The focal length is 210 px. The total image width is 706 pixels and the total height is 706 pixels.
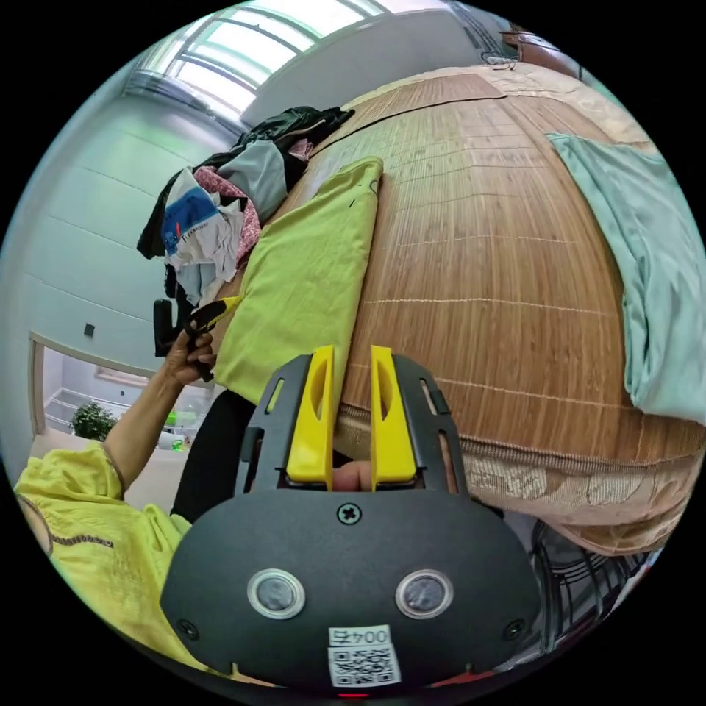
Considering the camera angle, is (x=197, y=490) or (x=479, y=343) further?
(x=197, y=490)

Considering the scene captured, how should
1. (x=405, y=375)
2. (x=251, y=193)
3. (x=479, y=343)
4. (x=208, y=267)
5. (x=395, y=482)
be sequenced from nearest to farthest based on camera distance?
(x=395, y=482) < (x=405, y=375) < (x=479, y=343) < (x=251, y=193) < (x=208, y=267)

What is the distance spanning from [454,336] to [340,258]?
0.171 metres

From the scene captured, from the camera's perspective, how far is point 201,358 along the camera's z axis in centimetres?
31.7

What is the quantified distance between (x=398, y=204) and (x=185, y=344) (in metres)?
0.422

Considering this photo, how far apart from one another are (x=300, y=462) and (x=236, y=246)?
0.718 metres

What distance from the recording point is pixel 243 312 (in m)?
0.358

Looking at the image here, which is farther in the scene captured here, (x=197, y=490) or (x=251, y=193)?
(x=251, y=193)

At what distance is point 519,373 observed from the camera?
0.402ft

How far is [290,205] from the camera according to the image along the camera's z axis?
0.471 meters

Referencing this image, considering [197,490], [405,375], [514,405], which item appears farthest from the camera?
[197,490]

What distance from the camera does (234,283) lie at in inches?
20.73

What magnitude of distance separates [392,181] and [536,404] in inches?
14.15

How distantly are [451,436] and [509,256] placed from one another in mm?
176

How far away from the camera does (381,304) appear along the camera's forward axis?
209mm

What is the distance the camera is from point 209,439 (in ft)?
1.102

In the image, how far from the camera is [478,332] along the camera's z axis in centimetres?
14.7

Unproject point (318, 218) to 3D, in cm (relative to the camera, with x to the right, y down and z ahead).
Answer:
(-6.5, -24.6, 31.0)

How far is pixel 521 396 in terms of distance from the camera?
4.65 inches

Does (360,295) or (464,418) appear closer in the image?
(464,418)

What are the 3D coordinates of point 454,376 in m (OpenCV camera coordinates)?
(0.079, 0.014, 0.151)

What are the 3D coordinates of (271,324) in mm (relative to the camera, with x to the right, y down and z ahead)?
(-128, -52, 296)

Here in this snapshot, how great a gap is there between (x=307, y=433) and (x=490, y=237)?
8.88 inches
